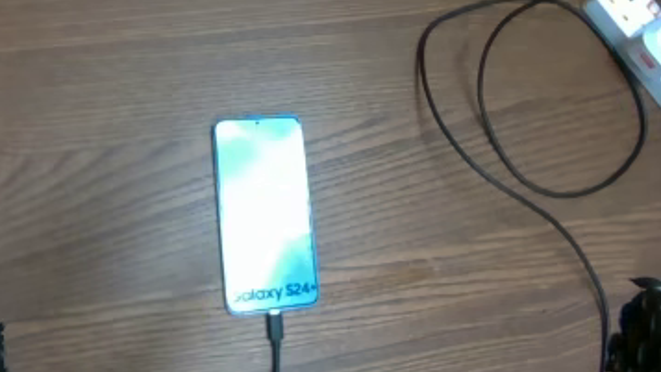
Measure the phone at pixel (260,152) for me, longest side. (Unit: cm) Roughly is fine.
16 centimeters
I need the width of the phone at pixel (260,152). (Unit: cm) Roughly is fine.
8 centimeters
